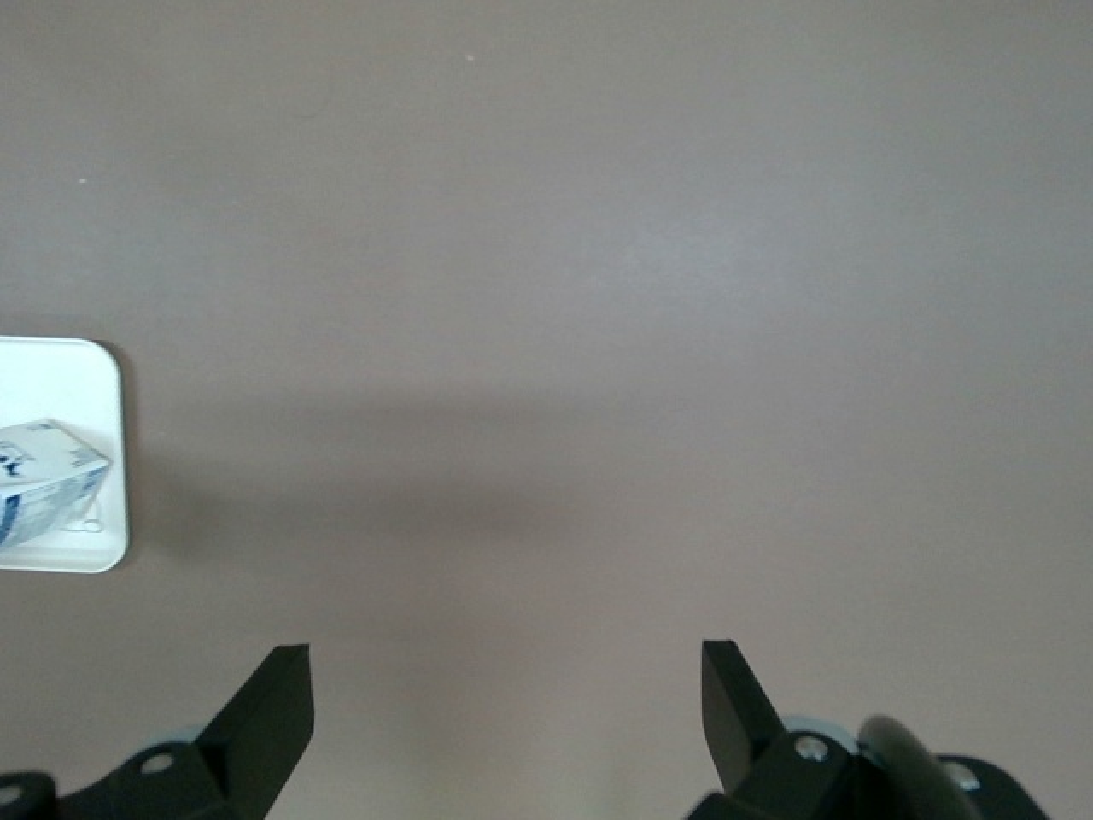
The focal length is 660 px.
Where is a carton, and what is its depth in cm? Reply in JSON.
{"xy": [43, 477], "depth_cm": 54.1}
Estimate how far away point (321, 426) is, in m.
0.600
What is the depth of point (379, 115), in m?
0.560
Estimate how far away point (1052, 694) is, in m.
0.600
